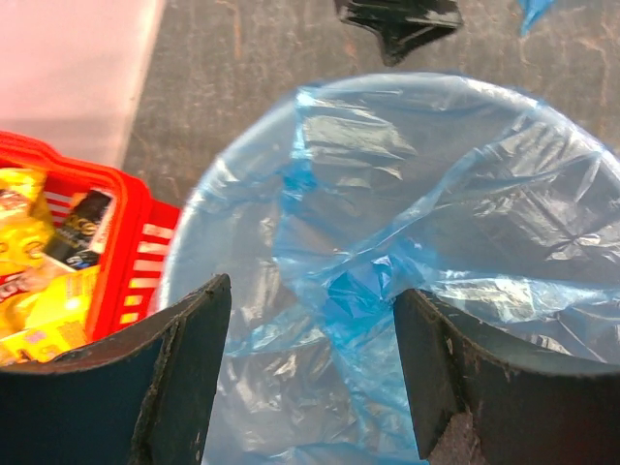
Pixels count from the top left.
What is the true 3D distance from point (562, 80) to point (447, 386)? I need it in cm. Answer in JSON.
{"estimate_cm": 42.7}
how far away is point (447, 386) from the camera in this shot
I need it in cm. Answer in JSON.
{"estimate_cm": 8.9}
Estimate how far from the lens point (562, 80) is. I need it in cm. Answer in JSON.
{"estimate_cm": 39.3}
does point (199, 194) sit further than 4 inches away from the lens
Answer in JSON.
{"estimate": true}
